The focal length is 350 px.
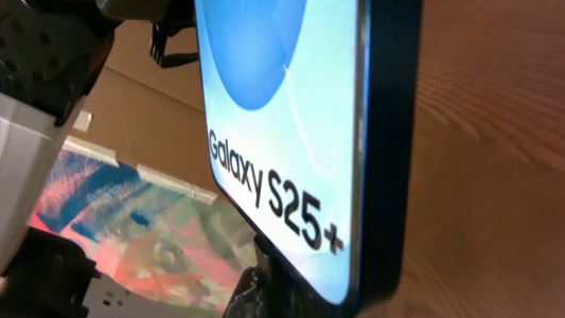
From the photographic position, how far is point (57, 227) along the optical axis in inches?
36.41

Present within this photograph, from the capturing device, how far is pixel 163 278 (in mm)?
1056

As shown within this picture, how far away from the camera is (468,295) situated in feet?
1.204

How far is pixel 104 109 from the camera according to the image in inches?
33.01

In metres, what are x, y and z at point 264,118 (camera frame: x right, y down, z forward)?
(-0.003, -0.008, 0.065)

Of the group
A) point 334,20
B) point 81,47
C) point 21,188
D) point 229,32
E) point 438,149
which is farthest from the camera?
point 438,149

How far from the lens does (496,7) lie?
49.8 cm

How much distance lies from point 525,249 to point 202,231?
849 mm

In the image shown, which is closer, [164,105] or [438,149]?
[438,149]

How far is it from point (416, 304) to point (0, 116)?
443 mm

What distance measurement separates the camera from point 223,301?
1.131 metres

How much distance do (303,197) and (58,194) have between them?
103.6 cm

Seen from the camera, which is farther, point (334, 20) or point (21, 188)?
point (21, 188)

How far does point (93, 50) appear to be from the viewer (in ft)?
0.656

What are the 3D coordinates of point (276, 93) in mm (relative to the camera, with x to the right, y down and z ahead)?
(-1, -11, 60)

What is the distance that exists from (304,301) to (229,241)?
3.367ft

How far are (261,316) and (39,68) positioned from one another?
0.196m

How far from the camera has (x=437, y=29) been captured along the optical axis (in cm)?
59.2

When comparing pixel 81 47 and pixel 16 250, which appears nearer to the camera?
pixel 81 47

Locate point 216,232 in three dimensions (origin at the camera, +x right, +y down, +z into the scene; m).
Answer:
(-0.201, 0.225, 1.039)

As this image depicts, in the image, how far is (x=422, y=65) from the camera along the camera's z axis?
0.587 m

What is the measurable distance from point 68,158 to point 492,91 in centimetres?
92.4

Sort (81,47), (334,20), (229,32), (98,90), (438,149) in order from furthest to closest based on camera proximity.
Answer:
(98,90) > (438,149) > (81,47) > (229,32) > (334,20)
